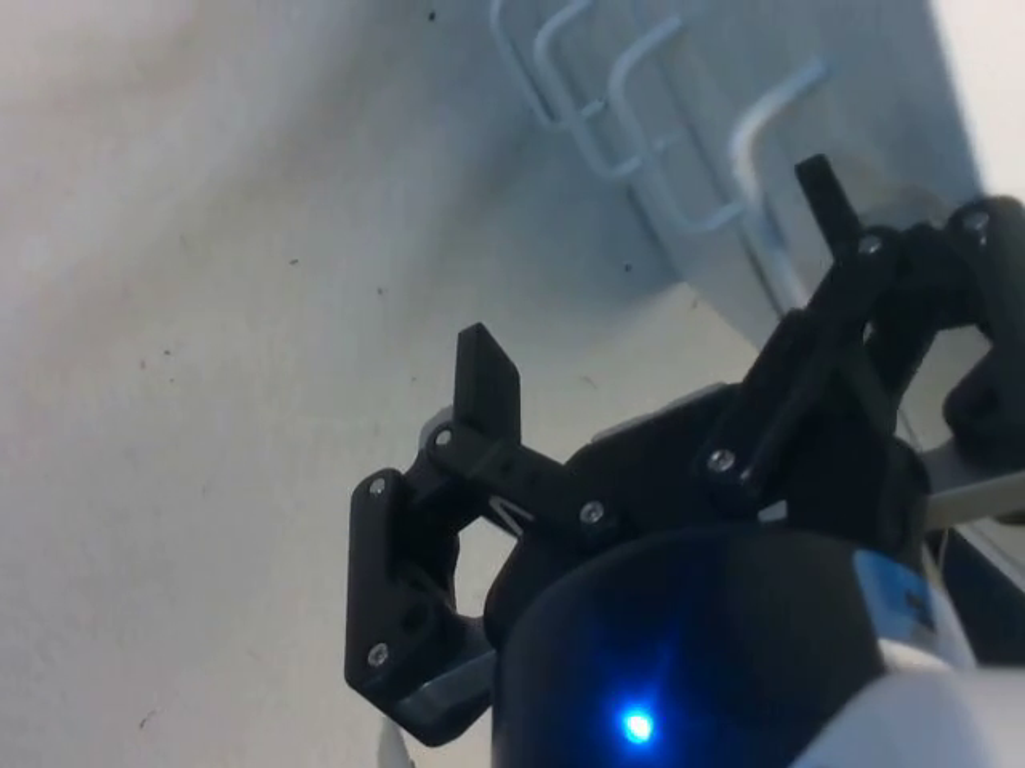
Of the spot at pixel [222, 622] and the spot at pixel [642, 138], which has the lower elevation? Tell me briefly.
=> The spot at pixel [222, 622] is lower.
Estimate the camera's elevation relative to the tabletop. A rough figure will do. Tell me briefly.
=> The camera is at 0.50 metres.
